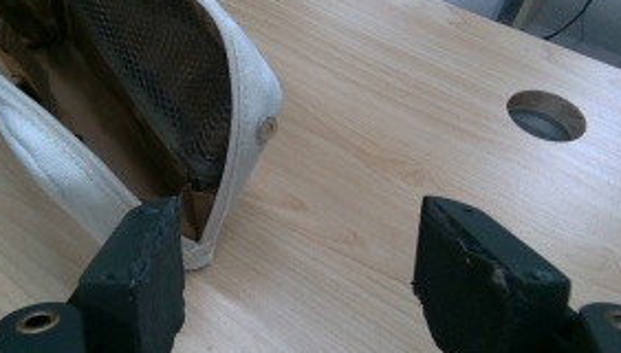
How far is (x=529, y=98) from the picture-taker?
353 millimetres

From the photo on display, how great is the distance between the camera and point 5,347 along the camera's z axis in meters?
0.057

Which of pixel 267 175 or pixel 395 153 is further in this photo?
pixel 395 153

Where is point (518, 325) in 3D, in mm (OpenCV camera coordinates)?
(30, 22, 72)

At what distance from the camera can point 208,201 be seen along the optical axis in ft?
0.659

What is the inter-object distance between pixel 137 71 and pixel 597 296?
255 millimetres

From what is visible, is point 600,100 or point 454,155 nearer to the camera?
point 454,155

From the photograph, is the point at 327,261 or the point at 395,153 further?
the point at 395,153

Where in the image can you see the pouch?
(115, 82)

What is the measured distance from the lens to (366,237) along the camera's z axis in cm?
25.7

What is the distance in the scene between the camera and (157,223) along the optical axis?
0.083m

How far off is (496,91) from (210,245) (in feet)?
0.760

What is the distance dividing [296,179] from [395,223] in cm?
6.0

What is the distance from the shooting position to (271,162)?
0.933ft

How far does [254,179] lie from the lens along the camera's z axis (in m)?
0.274

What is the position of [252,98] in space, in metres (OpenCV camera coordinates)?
(-0.022, -0.029, 0.179)

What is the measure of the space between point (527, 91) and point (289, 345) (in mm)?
247

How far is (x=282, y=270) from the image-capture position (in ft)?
0.783
